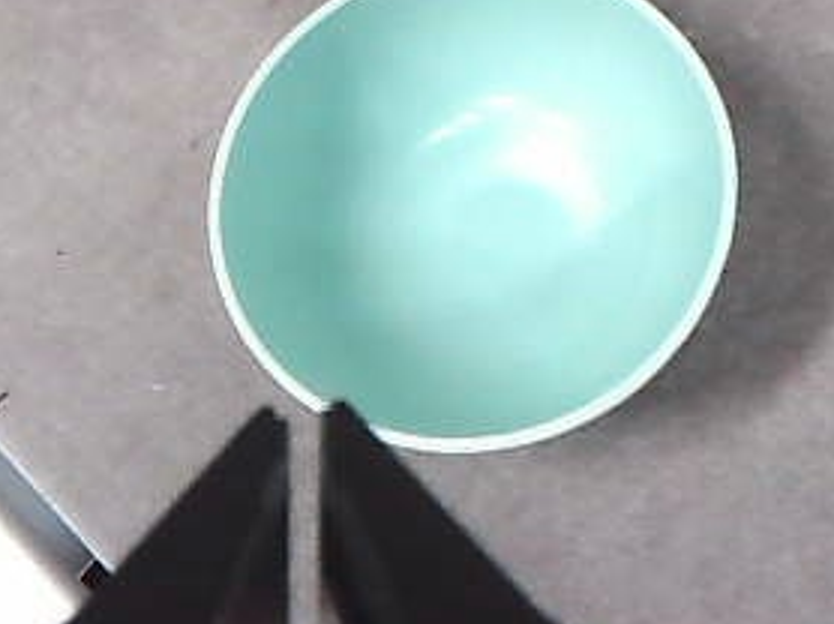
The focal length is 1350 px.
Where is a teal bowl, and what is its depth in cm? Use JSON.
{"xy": [469, 205], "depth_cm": 36.0}
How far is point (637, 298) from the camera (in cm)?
32.3
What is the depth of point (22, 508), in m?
0.37
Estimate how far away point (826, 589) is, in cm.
30.1
